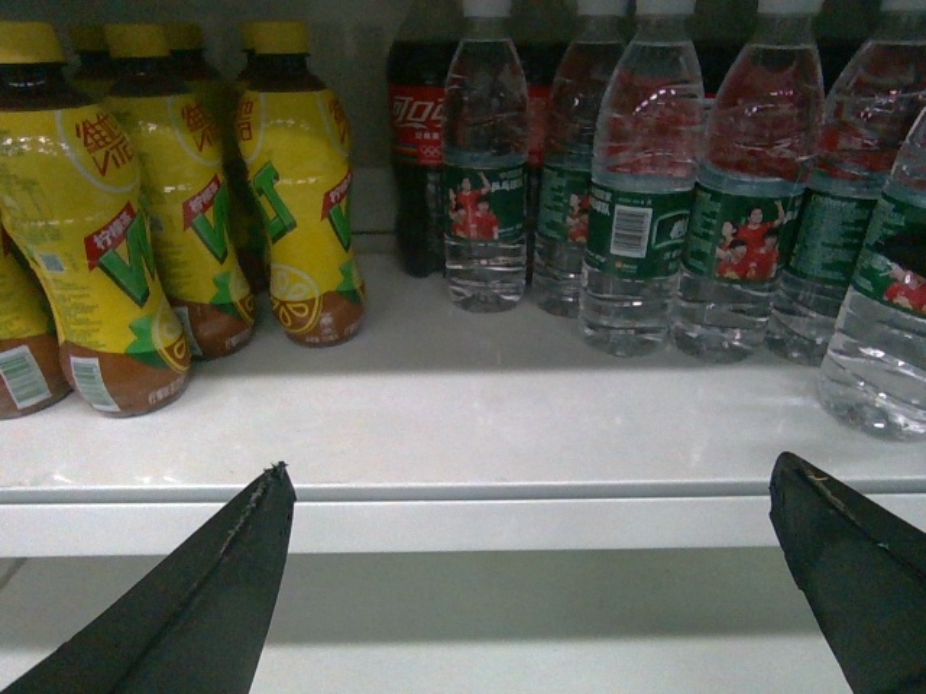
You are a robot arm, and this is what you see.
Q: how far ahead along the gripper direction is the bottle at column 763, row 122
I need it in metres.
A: about 0.266 m
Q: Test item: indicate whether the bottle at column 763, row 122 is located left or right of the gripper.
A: right
